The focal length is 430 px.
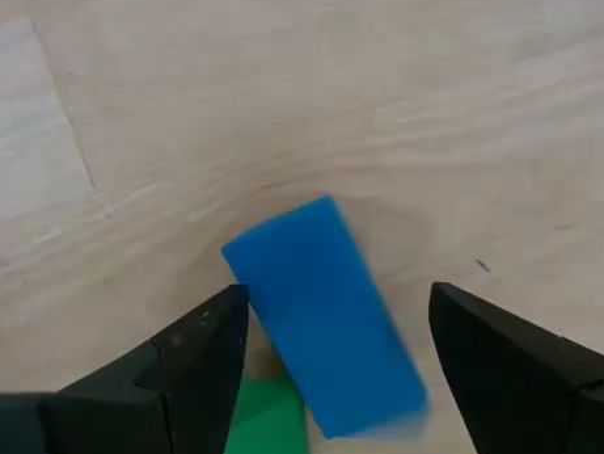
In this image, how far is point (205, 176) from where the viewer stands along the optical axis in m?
0.112

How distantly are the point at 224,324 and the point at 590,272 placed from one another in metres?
0.112

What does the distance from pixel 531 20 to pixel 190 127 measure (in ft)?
0.313

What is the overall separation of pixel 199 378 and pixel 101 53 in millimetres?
84

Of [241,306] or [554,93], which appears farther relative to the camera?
[554,93]

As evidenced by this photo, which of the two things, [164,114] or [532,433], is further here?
[164,114]

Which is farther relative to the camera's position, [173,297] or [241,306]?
[173,297]

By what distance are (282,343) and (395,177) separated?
0.176ft

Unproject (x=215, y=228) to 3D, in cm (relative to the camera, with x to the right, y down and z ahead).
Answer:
(-2.3, 0.1, 11.4)

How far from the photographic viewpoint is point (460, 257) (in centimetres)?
12.3

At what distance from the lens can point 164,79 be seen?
0.352 feet

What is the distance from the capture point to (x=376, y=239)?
0.392ft

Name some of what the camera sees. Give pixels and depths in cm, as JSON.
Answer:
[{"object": "green block", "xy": [262, 417], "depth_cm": 10.4}, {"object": "blue block", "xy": [325, 316], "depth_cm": 10.4}]

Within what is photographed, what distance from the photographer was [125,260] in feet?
0.371

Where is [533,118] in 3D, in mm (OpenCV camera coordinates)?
(65, -30, 119)

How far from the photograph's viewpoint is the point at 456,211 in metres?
0.121

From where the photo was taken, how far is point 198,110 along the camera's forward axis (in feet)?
0.359

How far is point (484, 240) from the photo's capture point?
12.3cm
